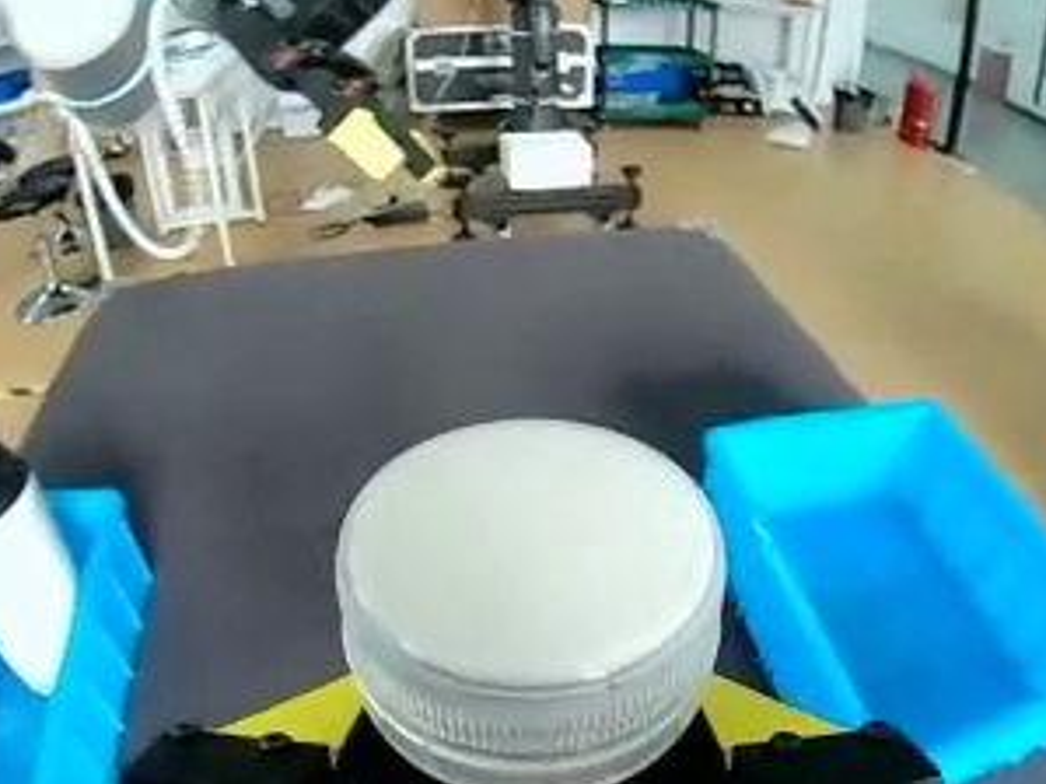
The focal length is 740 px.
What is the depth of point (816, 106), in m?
4.38
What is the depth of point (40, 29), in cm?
38.5
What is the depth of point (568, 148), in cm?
254.9
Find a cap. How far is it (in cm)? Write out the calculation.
Pixel: (529, 565)
Endpoints: (341, 610), (718, 610)
Span in pixels = 718 - 341 = 377 px
True span ~ 4.1 cm
Depth = focal length * true span / span in pixels = 740 * 4.1 / 377 = 8.0 cm
